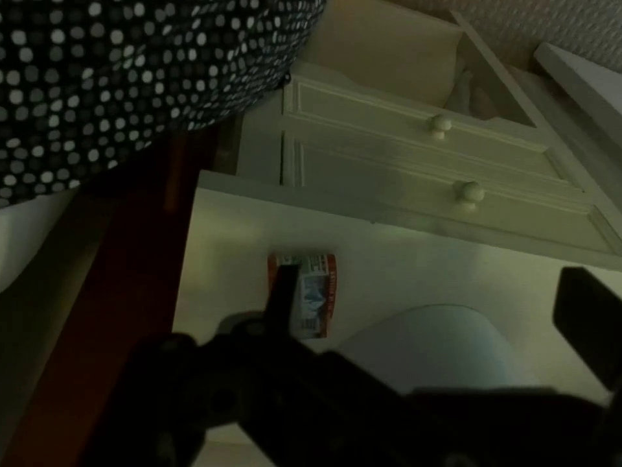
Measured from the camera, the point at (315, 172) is 34.5 centimetres away.
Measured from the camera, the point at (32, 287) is 37.7 centimetres away.
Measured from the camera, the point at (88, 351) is 34.5 centimetres away.
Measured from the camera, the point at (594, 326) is 13.2 centimetres away.
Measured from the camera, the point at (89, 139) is 20.3 centimetres away.
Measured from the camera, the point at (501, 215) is 37.4 centimetres away.
